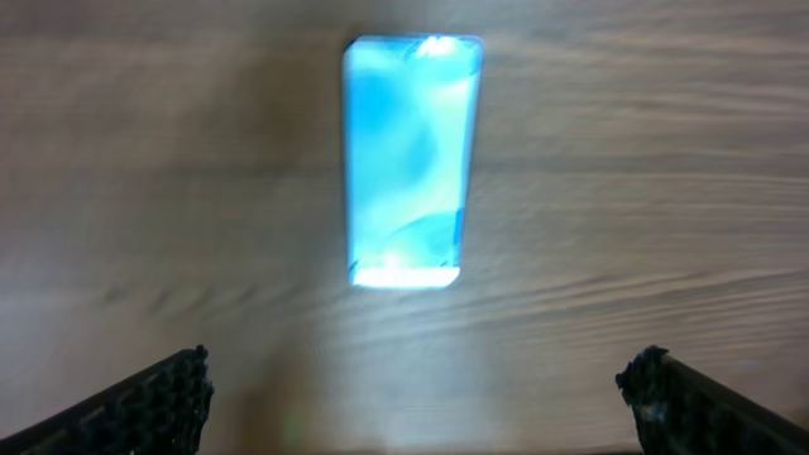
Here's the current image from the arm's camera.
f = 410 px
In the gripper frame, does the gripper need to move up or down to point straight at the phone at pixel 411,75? Up
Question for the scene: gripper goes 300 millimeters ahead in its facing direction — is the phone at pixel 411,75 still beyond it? No
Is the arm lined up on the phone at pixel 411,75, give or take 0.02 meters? No
